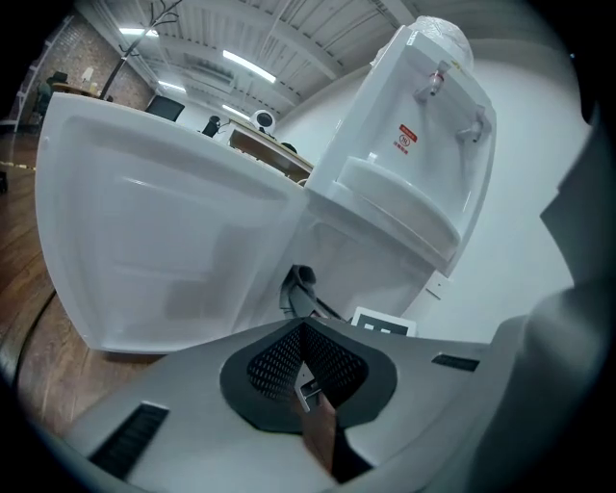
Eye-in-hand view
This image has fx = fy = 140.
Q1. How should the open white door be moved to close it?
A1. Swing it gently on its hinge

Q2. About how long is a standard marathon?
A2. About 42 kilometres

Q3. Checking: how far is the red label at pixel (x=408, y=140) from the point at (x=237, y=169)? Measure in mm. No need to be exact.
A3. Taking depth into account, the red label at pixel (x=408, y=140) and the point at (x=237, y=169) are 241mm apart.

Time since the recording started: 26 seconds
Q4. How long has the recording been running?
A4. 26 seconds

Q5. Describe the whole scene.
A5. A grey gripper is in front of a white water dispenser whose lower door is open. The dispenser stands against a white wall in a room with a wooden floor. Long ceiling lights and a brick wall can be seen in the background.

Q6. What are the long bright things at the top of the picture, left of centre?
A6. Ceiling lights

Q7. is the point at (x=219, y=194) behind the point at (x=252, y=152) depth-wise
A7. nope

